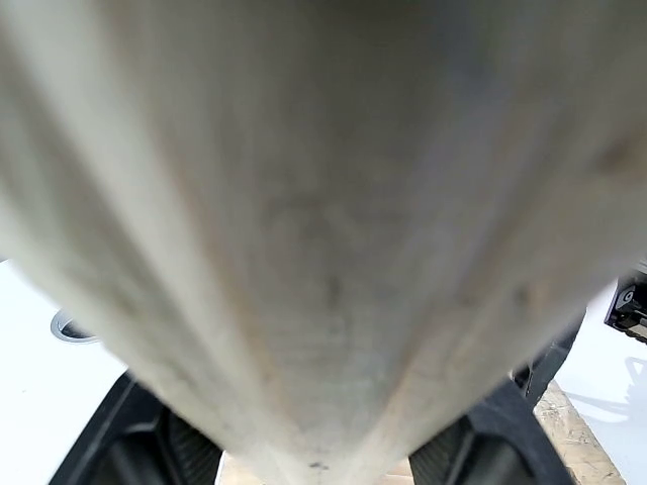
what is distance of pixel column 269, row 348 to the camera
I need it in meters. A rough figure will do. Pixel column 269, row 348 sits about 0.06m away.
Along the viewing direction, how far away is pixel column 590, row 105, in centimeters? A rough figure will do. That's 7cm.
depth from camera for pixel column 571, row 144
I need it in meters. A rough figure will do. 0.07m from the camera.
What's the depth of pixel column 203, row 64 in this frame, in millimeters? About 63mm from the camera.
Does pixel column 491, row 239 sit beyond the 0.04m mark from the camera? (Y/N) Y
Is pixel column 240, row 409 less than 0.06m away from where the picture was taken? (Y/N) N
